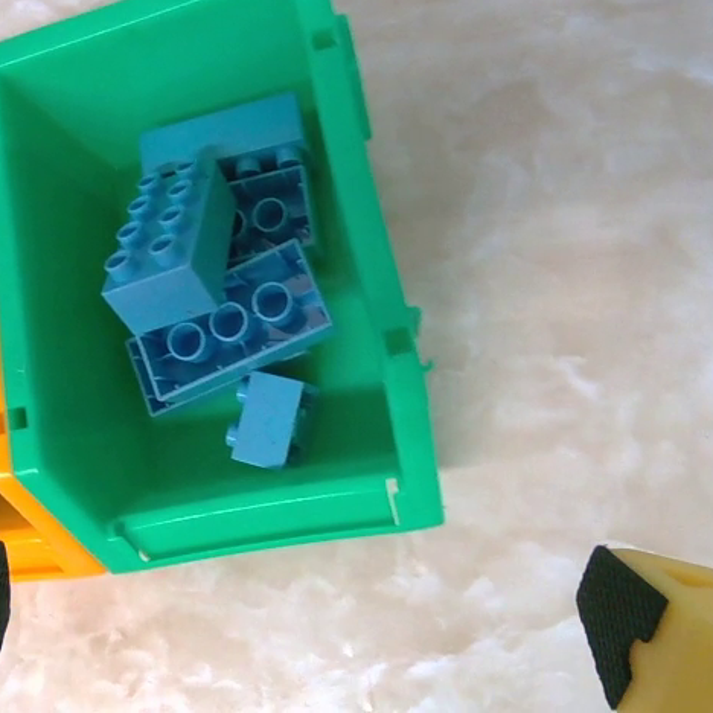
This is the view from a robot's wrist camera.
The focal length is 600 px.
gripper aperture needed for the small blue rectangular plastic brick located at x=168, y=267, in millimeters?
approximately 35 millimetres
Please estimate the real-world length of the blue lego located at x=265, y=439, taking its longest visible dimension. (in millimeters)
approximately 31 millimetres
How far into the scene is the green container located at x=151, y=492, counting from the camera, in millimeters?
approximately 229 millimetres
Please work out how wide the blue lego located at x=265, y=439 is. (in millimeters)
approximately 22 millimetres
